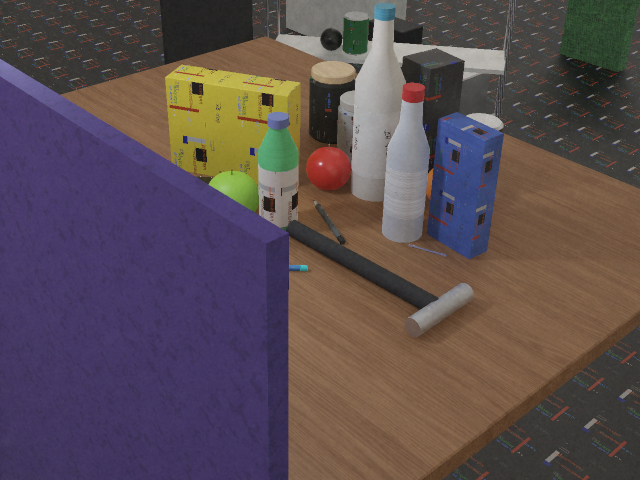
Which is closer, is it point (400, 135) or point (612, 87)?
point (400, 135)

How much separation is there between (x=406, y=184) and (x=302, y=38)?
1591mm

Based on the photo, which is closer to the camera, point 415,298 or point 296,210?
point 415,298

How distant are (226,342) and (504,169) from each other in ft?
3.068

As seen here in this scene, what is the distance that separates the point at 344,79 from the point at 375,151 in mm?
211

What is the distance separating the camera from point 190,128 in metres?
1.423

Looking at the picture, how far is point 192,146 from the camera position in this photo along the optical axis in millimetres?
1439

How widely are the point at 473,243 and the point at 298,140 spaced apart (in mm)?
349

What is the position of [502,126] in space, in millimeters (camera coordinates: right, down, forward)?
(281, -175, 1362)

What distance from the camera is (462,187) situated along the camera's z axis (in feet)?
4.017

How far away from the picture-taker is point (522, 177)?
4.843 feet

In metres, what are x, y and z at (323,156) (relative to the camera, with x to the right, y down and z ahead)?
(0.005, -0.131, 1.389)

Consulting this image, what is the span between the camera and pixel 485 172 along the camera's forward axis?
1193 millimetres

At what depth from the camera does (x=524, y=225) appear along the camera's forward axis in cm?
134.5

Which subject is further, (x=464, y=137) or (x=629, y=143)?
(x=629, y=143)

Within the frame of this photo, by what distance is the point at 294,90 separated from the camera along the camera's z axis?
1.361m

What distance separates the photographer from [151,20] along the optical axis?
4.819m
